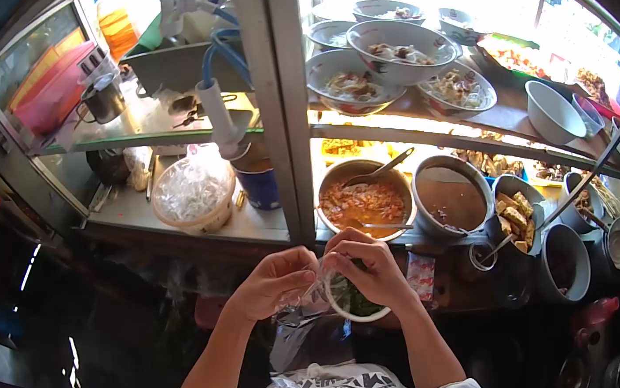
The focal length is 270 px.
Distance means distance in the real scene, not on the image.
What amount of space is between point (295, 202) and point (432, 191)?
0.361 m

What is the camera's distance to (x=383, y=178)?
678 mm

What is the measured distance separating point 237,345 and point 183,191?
0.436 m

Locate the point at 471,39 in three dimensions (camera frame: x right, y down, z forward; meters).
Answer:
(0.348, -0.323, 0.429)

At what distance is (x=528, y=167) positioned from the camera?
765 mm

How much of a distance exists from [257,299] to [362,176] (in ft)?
1.493

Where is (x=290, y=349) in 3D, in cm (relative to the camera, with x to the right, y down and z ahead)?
(-2.1, 18.7, 28.8)

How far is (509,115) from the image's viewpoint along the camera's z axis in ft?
1.305

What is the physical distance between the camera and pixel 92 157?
0.690m

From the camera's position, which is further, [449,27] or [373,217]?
[373,217]

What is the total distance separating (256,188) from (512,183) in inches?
29.55

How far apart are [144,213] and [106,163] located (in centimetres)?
23.1

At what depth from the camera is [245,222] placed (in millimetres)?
710

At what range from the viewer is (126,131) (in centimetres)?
79.2

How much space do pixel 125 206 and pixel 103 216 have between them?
0.106m

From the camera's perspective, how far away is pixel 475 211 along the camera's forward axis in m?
0.594

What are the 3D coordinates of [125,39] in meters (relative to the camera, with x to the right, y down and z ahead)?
(-0.517, -0.447, 0.546)

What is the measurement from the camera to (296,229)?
590 mm

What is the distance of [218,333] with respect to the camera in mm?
325
